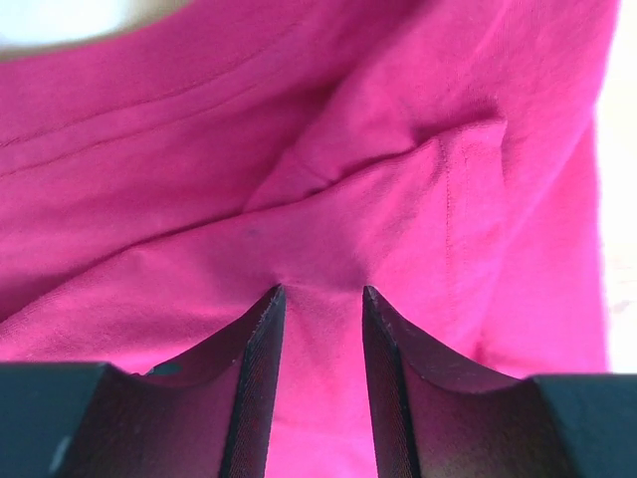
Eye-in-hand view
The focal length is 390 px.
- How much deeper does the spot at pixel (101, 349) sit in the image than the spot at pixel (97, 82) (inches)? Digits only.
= 1.4
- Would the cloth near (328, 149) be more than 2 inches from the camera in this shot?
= Yes
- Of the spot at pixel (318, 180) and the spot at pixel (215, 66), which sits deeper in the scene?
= spot at pixel (318, 180)
